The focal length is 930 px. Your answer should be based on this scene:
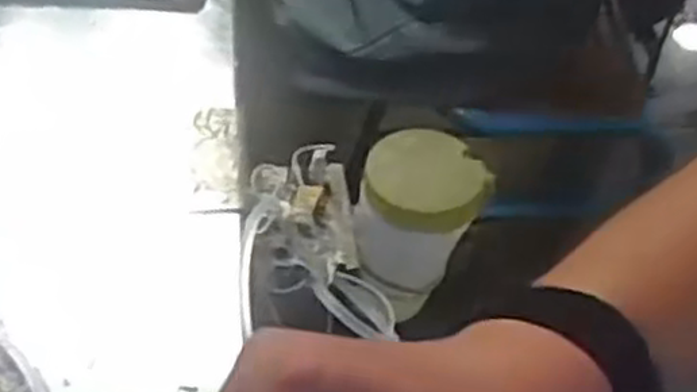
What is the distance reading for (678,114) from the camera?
1525 millimetres

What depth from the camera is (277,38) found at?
2.838ft

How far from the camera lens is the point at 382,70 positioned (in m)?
0.884

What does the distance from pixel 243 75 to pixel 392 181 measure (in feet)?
1.073

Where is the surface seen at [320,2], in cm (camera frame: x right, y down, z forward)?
(-2.7, -18.2, 88.9)

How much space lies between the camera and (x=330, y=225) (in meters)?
0.622

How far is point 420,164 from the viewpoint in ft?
2.000

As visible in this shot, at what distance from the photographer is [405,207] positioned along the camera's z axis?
1.922 ft

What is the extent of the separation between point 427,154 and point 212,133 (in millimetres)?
139

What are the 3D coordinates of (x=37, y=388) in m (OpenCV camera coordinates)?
(-0.155, 0.097, 0.450)

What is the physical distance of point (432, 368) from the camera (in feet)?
0.902

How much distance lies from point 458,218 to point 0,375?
29.2 centimetres

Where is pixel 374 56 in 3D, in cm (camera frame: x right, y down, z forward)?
(2.3, -12.8, 87.6)

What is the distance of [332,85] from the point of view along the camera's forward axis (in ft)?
2.927

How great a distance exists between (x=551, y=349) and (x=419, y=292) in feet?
1.146

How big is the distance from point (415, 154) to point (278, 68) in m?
0.300

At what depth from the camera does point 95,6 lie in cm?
66.2
